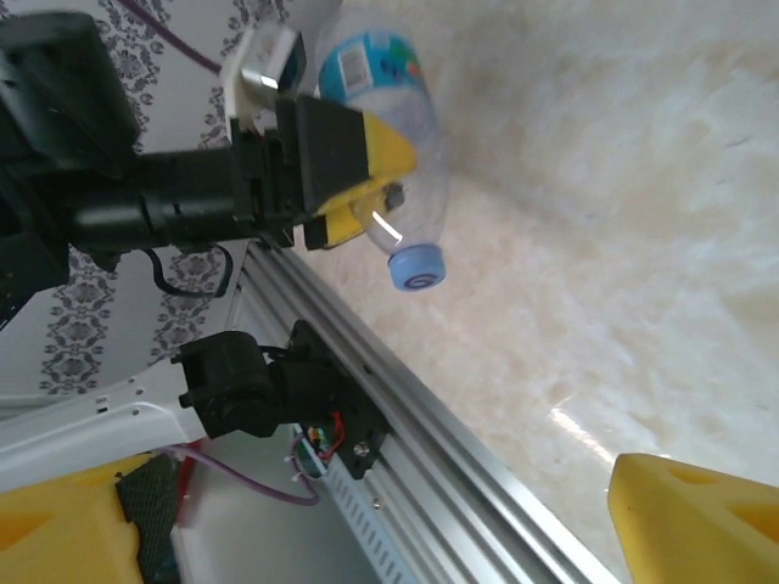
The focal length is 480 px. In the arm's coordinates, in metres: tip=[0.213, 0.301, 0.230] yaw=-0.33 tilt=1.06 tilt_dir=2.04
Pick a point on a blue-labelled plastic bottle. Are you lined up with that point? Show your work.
Blue-labelled plastic bottle: pixel (379, 76)
Going straight down, the gripper lands at: (752, 426)
Error right in the picture ≈ -0.128 m
Error up in the picture ≈ 0.206 m
Picture right, in the arm's axes = (cos(yaw), sin(yaw)) = (cos(-0.33), sin(-0.33)) = (0.946, -0.324)
Picture up, in the arm's axes = (-sin(yaw), cos(yaw)) = (0.324, 0.946)
Move = error right × picture right + error up × picture up = -0.128 × (0.946, -0.324) + 0.206 × (0.324, 0.946) = (-0.054, 0.236) m
New position = tip + move = (0.213, 0.301) + (-0.054, 0.236) = (0.159, 0.537) m
Distance to move = √((-0.054)² + 0.236²) = 0.242 m
Lined up (within 0.02 m)? 0.242 ≥ 0.02, so no
